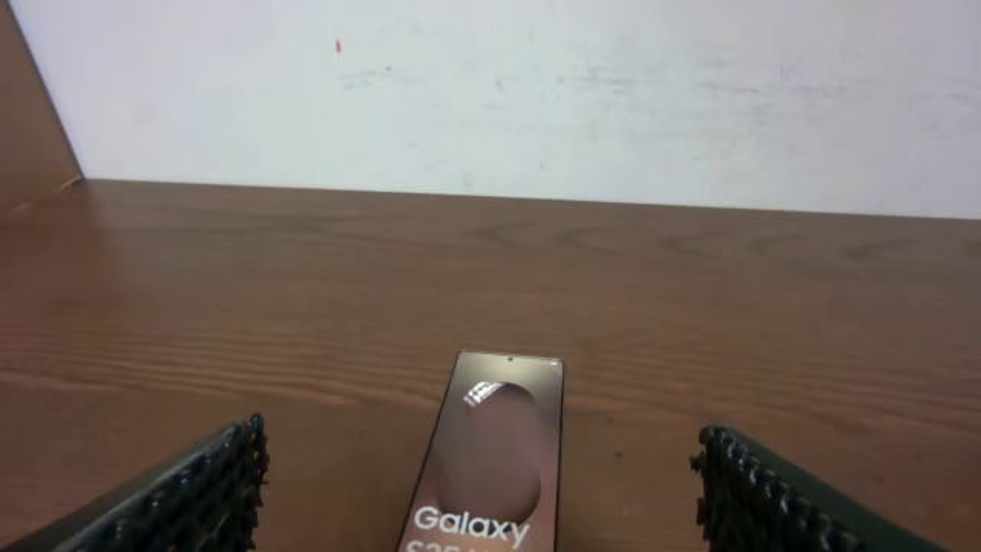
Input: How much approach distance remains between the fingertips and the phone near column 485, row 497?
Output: Close to 0.112 m.
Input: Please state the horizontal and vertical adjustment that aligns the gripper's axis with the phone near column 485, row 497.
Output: It's 0.005 m to the left and 0.146 m down in the gripper's frame.
